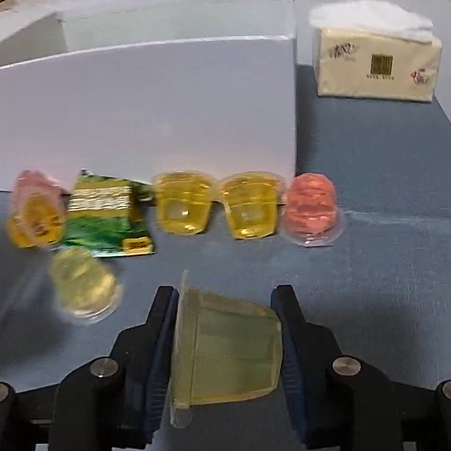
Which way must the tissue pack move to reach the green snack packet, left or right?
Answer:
Left
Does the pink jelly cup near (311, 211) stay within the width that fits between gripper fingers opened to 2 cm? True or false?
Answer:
False
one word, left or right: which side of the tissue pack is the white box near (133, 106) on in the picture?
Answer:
Left
